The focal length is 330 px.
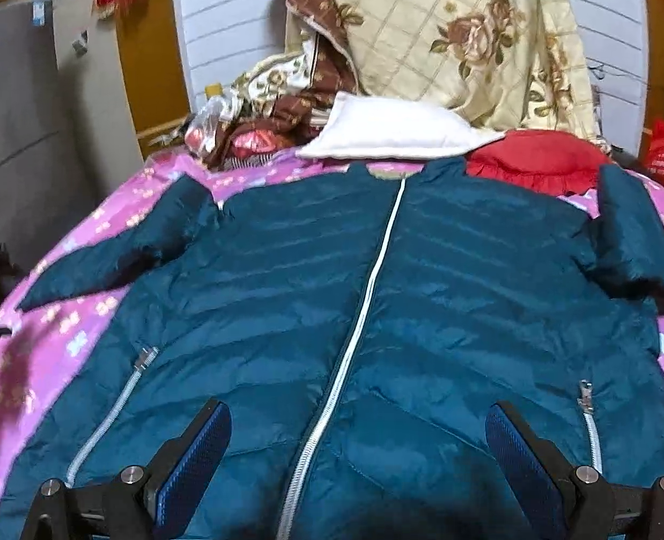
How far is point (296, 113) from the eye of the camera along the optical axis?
0.868m

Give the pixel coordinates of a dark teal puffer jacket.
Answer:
[404, 298]

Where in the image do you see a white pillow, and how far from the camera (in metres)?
(393, 131), 0.669 metres

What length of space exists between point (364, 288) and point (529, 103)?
2.940ft

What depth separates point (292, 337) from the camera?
0.246 m

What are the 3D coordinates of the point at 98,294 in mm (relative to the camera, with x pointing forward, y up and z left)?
(408, -24, 353)

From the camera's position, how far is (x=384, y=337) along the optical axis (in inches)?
9.41

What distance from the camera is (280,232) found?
0.391 m

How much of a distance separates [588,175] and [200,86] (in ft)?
4.385

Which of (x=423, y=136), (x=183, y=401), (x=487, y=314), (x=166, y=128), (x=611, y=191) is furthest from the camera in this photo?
(x=166, y=128)

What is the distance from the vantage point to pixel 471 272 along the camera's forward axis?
0.967 feet

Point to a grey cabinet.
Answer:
(2,137)

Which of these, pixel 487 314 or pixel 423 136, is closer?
pixel 487 314

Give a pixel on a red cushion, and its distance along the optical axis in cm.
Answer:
[533, 155], 52.9 cm

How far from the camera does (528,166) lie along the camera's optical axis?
51.9 centimetres

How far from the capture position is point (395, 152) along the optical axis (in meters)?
0.650

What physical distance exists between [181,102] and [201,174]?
24.34 inches

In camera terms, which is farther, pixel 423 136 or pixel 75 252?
pixel 423 136

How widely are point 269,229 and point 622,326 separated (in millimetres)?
390

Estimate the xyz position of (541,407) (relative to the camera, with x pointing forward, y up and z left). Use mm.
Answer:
(162, -82, -131)

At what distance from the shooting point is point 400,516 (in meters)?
0.128
